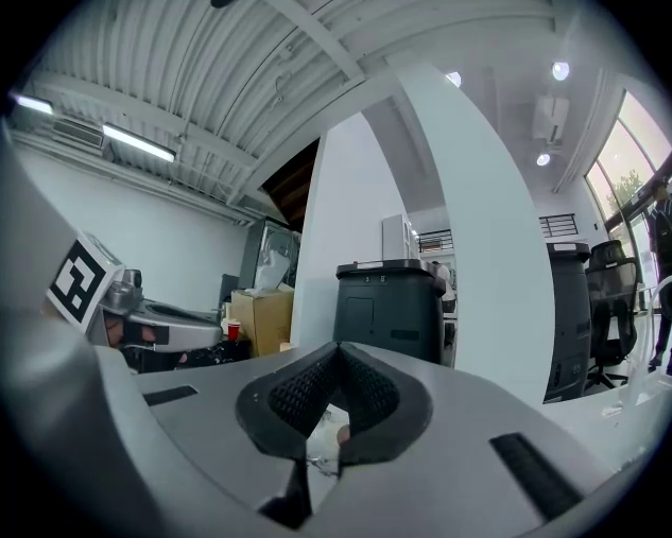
- depth at the spot at pixel (390, 180) (centimetres): 259
- measured depth of the spot at pixel (356, 190) (centimetres): 155
- the spot at pixel (293, 186) distance from lens (centimetres): 221
- sensor-to-spot at pixel (379, 190) distance (centimetres): 210
